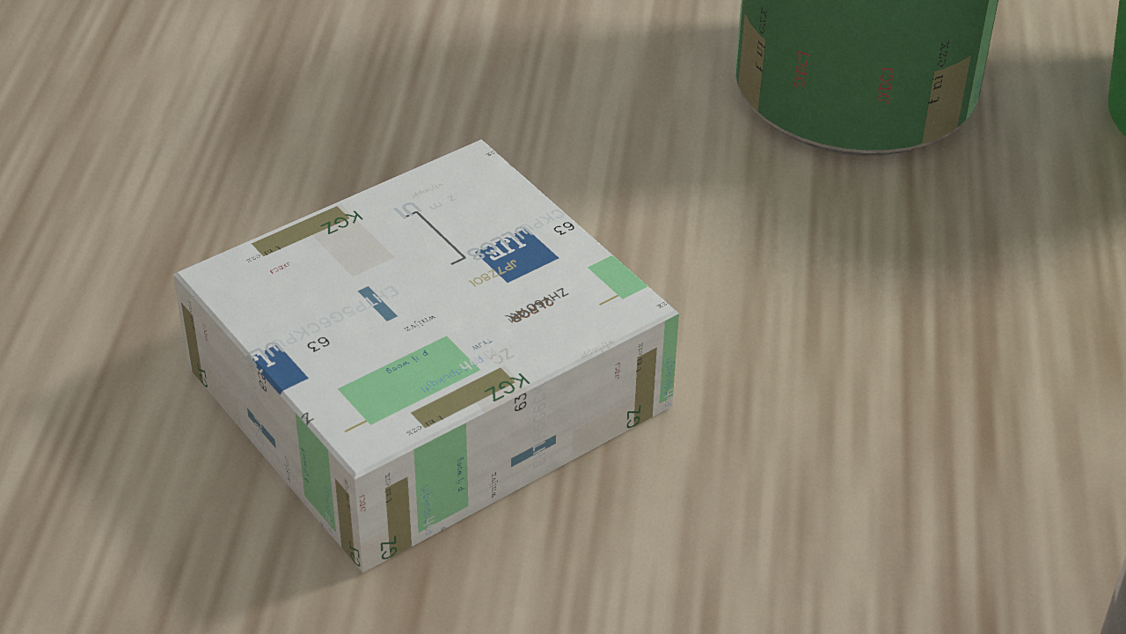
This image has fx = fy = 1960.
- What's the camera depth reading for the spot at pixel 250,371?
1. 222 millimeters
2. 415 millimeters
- 2
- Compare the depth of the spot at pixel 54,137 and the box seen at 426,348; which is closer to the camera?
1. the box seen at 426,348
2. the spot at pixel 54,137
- 1
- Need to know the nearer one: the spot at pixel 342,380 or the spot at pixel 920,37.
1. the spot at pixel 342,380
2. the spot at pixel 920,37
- 1
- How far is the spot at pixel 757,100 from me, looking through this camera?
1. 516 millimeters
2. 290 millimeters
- 1
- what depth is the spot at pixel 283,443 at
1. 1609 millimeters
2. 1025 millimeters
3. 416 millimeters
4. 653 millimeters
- 3
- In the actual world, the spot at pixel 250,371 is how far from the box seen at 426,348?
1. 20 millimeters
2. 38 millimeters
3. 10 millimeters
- 2
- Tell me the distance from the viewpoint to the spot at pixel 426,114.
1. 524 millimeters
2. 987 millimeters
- 1
